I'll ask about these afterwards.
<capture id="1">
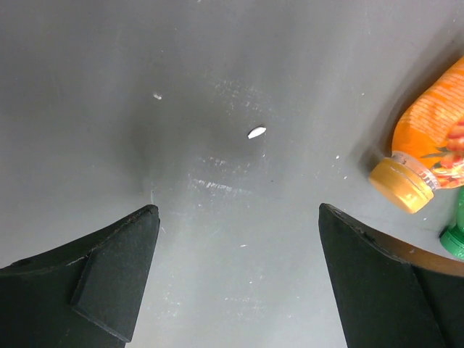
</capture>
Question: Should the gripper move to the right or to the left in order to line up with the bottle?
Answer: right

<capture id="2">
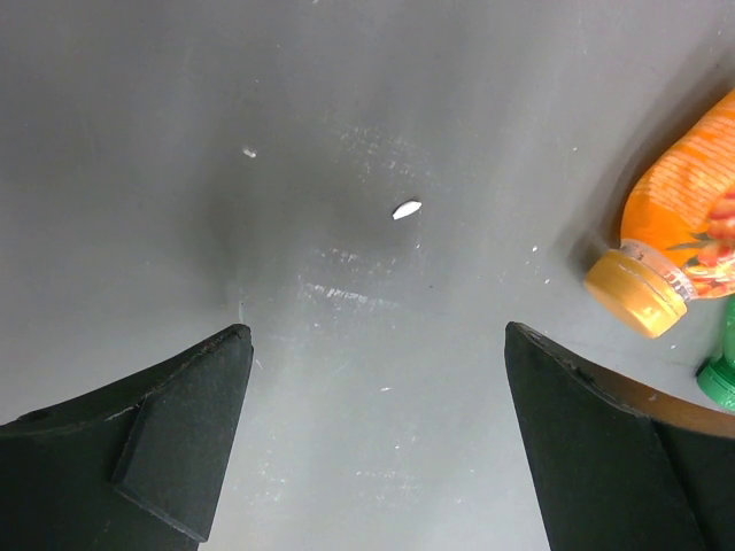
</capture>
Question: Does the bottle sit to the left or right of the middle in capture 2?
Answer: right

